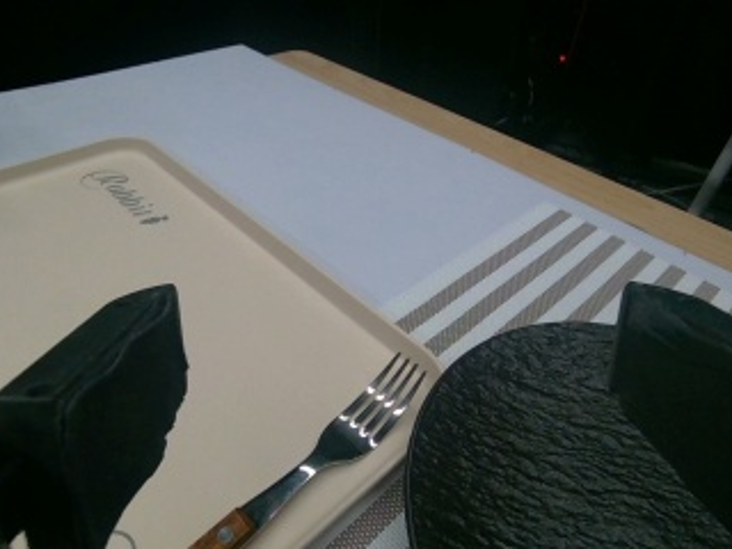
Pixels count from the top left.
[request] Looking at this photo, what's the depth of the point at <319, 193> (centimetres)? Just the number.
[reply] 41.1
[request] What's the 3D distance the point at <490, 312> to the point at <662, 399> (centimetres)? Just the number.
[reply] 23.6
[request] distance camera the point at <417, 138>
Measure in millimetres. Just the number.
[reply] 497
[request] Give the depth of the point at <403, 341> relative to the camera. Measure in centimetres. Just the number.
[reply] 27.7
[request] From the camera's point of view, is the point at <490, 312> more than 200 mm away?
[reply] yes
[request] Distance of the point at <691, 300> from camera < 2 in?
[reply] no
